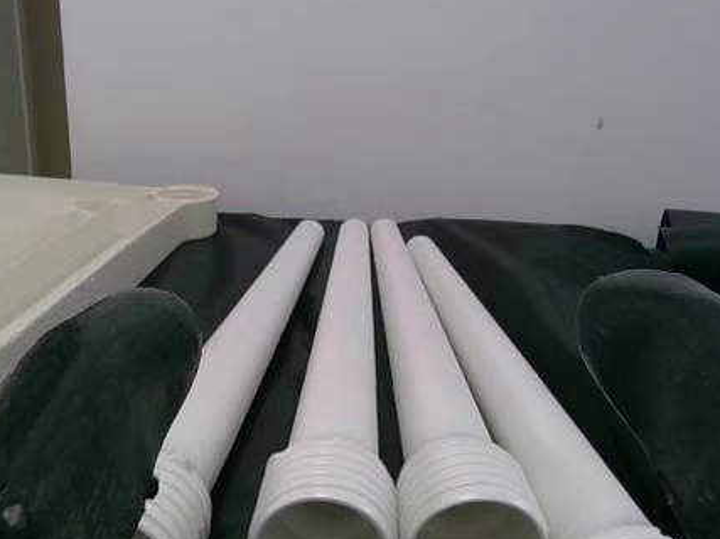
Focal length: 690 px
How far away from the viewer does the spot at pixel (365, 504) sit?
(A) 172 mm
(B) 113 mm
(C) 74 mm
(D) 49 mm
=> (A) 172 mm
what is the distance from camera to the spot at pixel (186, 536) minus the distance to the spot at pixel (636, 408)
(A) 21 mm
(B) 54 mm
(C) 85 mm
(D) 34 mm
=> (C) 85 mm
I need to know which of the spot at pixel (430, 216) and the spot at pixel (611, 480) is farther from the camera.
(A) the spot at pixel (611, 480)
(B) the spot at pixel (430, 216)
=> (B) the spot at pixel (430, 216)
